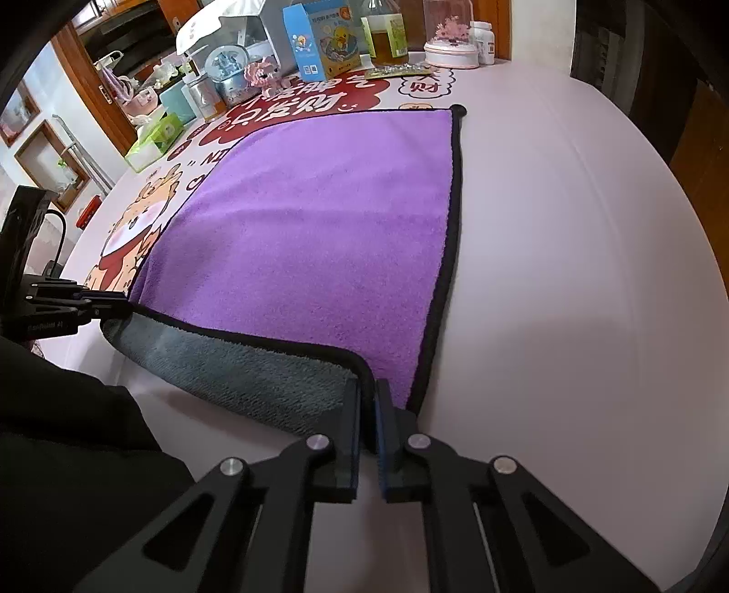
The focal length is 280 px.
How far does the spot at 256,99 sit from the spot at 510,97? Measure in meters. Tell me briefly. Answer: About 0.468 metres.
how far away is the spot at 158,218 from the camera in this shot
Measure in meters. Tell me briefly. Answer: Depth: 0.274 metres.
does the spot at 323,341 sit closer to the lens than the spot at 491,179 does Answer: Yes
